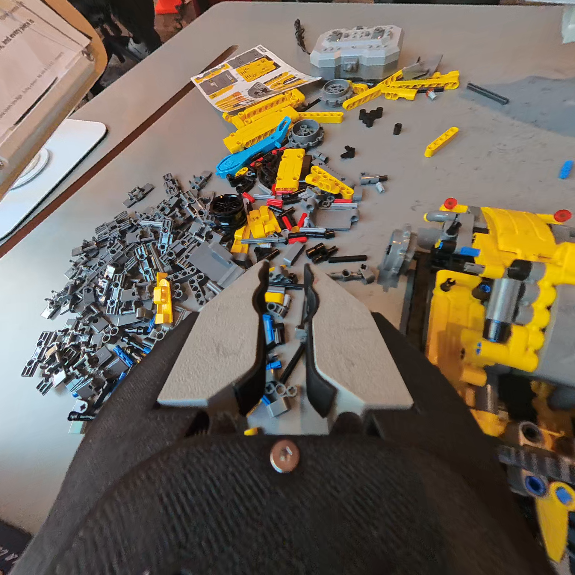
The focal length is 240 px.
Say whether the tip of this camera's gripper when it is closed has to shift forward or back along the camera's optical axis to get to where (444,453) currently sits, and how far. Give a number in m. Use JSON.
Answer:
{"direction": "back", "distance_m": 0.098}

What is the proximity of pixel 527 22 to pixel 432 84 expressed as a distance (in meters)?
0.170

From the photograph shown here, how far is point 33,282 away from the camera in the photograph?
0.251m

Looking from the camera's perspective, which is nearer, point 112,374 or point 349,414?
point 349,414

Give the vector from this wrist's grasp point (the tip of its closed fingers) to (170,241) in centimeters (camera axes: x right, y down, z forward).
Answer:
(-11.1, -2.9, 7.8)

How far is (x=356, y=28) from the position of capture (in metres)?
0.290

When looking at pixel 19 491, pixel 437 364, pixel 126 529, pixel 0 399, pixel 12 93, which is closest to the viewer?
pixel 126 529

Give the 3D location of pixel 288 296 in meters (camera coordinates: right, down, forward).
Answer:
(0.001, 0.007, 0.192)

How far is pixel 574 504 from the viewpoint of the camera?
7.9cm

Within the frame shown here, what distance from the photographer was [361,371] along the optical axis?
72 millimetres

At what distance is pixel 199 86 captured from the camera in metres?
0.367

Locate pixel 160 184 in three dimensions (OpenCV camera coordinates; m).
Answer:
(-0.150, -0.123, 0.286)

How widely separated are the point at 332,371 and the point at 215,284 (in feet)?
0.514

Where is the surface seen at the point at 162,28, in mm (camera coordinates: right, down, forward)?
(-1149, -2384, 2216)

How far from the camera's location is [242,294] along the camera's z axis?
0.103m

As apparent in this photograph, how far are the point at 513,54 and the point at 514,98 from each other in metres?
0.084

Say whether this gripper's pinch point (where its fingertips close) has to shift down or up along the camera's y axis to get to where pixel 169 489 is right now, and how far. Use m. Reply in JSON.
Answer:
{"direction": "down", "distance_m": 0.053}

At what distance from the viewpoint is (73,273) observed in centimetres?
24.2

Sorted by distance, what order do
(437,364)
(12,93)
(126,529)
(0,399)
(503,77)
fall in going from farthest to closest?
(503,77) > (12,93) > (0,399) > (437,364) > (126,529)

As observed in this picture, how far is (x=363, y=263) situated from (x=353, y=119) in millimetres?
196

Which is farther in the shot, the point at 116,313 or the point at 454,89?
the point at 454,89

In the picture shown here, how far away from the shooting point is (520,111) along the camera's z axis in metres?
0.240

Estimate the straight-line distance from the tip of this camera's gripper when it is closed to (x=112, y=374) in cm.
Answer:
16.3

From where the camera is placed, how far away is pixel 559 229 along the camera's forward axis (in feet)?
0.470

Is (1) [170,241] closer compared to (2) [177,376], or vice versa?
(2) [177,376]

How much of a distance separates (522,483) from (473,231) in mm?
133
